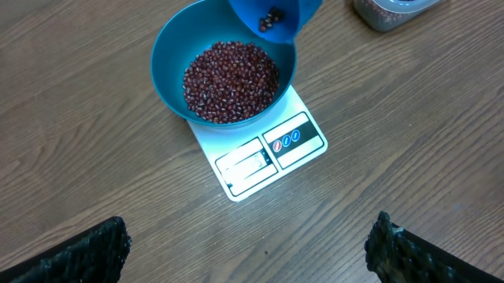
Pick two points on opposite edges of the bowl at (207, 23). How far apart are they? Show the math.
Real span ~ 16.2 cm
Opposite edges: (160, 30), (274, 104)
Span in pixels = sqrt((274 - 160)**2 + (104 - 30)**2) = 136 px
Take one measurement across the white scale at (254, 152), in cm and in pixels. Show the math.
Real span ~ 15.1 cm
Opposite edges: (210, 163), (308, 111)
Span in pixels = sqrt((308 - 210)**2 + (163 - 111)**2) = 111 px
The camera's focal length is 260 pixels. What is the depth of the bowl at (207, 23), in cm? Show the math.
Distance from the camera = focal length * real span / span in pixels = 260 * 16.2 / 136 = 31.0 cm
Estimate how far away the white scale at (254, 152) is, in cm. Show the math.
Distance from the camera = focal length * real span / span in pixels = 260 * 15.1 / 111 = 35.4 cm
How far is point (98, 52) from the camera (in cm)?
42.1
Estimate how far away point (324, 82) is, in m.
0.38
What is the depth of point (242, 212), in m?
0.34
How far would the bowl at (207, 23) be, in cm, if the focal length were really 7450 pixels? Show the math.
Distance from the camera = focal length * real span / span in pixels = 7450 * 16.2 / 136 = 887.4 cm
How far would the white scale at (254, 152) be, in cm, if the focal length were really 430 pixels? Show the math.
Distance from the camera = focal length * real span / span in pixels = 430 * 15.1 / 111 = 58.5 cm
